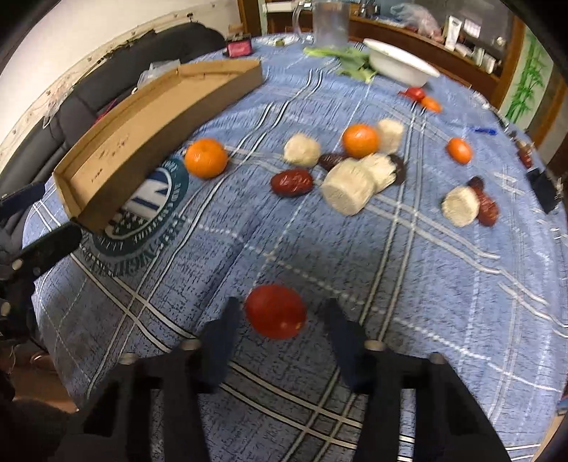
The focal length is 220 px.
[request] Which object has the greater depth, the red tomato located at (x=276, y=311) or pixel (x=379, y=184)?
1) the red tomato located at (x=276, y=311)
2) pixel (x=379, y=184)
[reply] 2
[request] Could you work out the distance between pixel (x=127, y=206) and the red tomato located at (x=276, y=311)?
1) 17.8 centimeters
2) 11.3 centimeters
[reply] 1
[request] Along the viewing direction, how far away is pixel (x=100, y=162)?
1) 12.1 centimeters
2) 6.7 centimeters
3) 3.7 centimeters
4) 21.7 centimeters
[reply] 4
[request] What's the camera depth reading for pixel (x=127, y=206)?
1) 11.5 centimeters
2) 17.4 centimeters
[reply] 2
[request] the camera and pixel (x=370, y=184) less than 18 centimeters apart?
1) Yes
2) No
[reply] 1
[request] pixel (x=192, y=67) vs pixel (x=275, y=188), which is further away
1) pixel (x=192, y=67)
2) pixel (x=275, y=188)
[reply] 1
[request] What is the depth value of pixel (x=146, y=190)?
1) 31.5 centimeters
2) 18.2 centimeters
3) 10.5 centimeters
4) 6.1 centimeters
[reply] 2
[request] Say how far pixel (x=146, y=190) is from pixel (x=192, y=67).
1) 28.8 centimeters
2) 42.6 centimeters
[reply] 1
